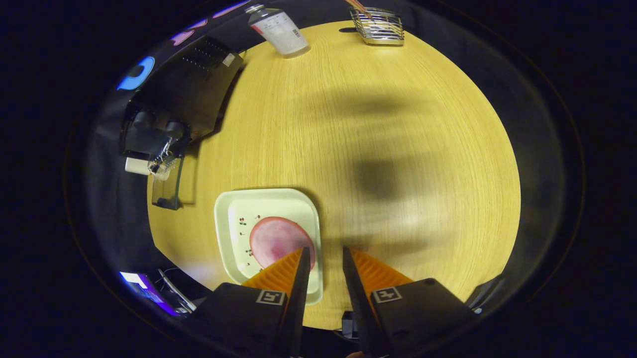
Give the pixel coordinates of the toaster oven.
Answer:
(184,94)

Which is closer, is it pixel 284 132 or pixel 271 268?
pixel 271 268

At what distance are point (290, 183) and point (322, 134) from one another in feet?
0.230

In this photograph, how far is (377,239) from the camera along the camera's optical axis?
0.477 feet

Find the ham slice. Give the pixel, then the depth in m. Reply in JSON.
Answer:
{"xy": [276, 238], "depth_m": 0.164}

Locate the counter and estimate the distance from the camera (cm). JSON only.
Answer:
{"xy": [398, 149], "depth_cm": 14.5}

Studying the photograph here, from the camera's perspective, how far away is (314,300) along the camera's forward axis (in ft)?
0.475

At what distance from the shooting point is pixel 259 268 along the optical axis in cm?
17.6

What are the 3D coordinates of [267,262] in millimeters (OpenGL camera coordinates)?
(-64, -102, -162)

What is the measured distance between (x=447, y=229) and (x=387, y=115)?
0.151m

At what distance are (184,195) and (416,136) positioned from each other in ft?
1.380

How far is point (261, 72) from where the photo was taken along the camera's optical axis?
0.712 ft

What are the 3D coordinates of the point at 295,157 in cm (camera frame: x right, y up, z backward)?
(-3.1, 3.6, -17.7)

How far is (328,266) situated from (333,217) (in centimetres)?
6.5

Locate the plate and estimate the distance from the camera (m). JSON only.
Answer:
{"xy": [234, 209], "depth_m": 0.194}

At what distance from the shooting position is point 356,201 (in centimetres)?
15.4

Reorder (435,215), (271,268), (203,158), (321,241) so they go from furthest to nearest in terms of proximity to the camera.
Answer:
(203,158), (321,241), (435,215), (271,268)

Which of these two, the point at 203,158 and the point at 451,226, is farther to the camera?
the point at 203,158

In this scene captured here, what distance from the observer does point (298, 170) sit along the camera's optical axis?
17.5 cm

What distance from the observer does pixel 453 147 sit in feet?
0.412

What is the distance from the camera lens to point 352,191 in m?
0.156
